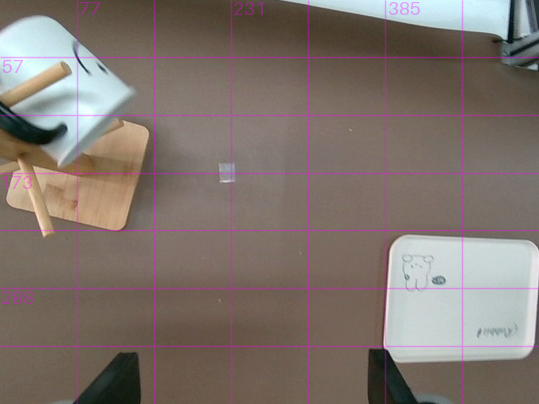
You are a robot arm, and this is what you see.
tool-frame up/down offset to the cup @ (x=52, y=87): Up 5.6 inches
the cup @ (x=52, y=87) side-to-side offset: Left 6.1 inches
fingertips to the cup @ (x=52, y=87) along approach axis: 5.0 inches
